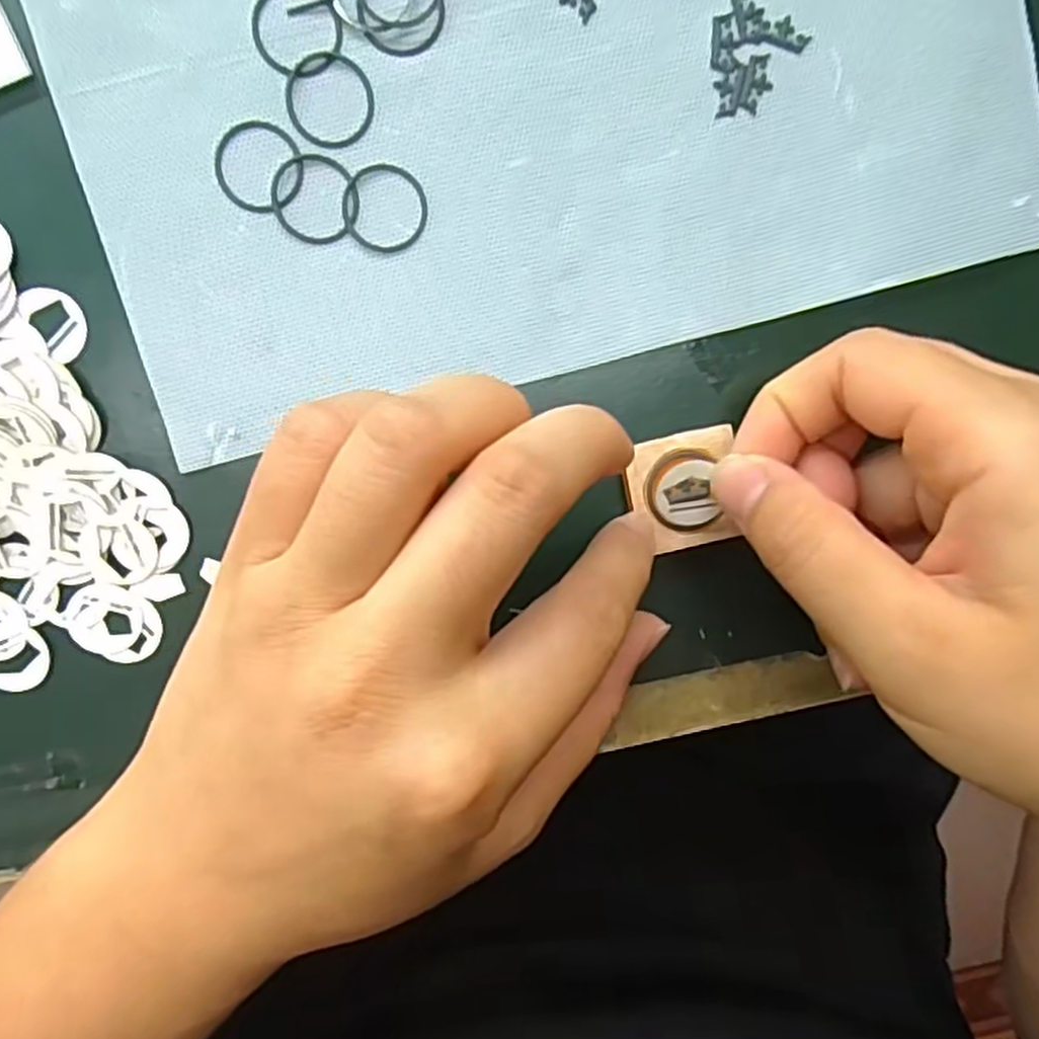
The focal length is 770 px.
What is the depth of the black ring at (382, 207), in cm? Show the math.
Edge pixels: (385, 162), (385, 254)
Real size ≈ 2.2 cm
Size in the image = 254 - 162 = 92 px
Distance from the camera = focal length * real size / size in the image = 770 * 2.2 / 92 = 18.4 cm
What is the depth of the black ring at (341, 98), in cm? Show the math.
Edge pixels: (328, 51), (328, 149)
Real size ≈ 2.4 cm
Size in the image = 149 - 51 = 98 px
Distance from the camera = focal length * real size / size in the image = 770 * 2.4 / 98 = 18.9 cm
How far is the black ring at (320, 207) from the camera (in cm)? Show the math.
Edge pixels: (315, 153), (315, 245)
Real size ≈ 2.2 cm
Size in the image = 245 - 153 = 92 px
Distance from the camera = focal length * real size / size in the image = 770 * 2.2 / 92 = 18.4 cm
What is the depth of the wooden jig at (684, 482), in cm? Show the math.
Edge pixels: (623, 474), (730, 452)
Real size ≈ 2.8 cm
Size in the image = sqrt((730 - 623)^2 + (474 - 452)^2) = 109 px
Distance from the camera = focal length * real size / size in the image = 770 * 2.8 / 109 = 19.8 cm
